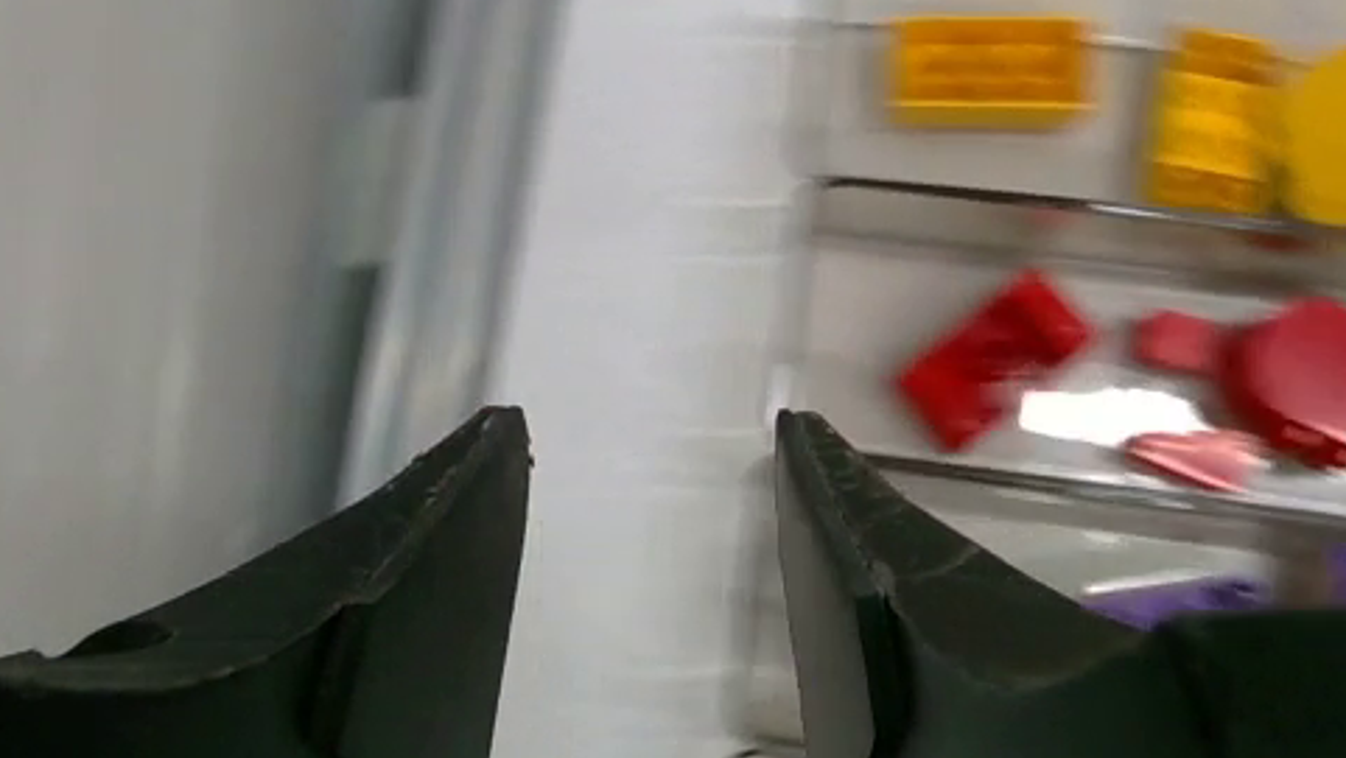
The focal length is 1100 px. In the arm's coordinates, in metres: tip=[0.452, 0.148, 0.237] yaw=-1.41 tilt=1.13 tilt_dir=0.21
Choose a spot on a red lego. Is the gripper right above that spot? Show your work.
Red lego: pixel (1022, 331)
Spot straight below the gripper: (738, 517)
Gap right in the image: about 0.092 m
Gap up in the image: about 0.055 m
Image right, in the arm's axes = (cos(yaw), sin(yaw)) = (cos(-1.41), sin(-1.41)) = (0.160, -0.987)
Image up, in the arm's axes = (-sin(yaw), cos(yaw)) = (0.987, 0.160)
Move = gap right * image right + gap up * image up = 0.092 * (0.160, -0.987) + 0.055 * (0.987, 0.160) = (0.069, -0.082) m
Target = tip + move = (0.452, 0.148) + (0.069, -0.082) = (0.521, 0.066) m
Distance to move = sqrt(0.069^2 + (-0.082)^2) = 0.107 m
Lined up (within 0.02 m)? 0.107 >= 0.02, so no
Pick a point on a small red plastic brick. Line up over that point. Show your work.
Small red plastic brick: pixel (1171, 339)
Spot straight below the gripper: (738, 517)
Gap right in the image: about 0.140 m
Gap up in the image: about 0.054 m
Image right, in the arm's axes = (cos(yaw), sin(yaw)) = (cos(-1.41), sin(-1.41)) = (0.160, -0.987)
Image up, in the arm's axes = (-sin(yaw), cos(yaw)) = (0.987, 0.160)
Move = gap right * image right + gap up * image up = 0.140 * (0.160, -0.987) + 0.054 * (0.987, 0.160) = (0.076, -0.130) m
Target = tip + move = (0.452, 0.148) + (0.076, -0.130) = (0.528, 0.018) m
Distance to move = sqrt(0.076^2 + (-0.130)^2) = 0.151 m
Lined up already (within 0.02 m)? 0.151 >= 0.02, so no
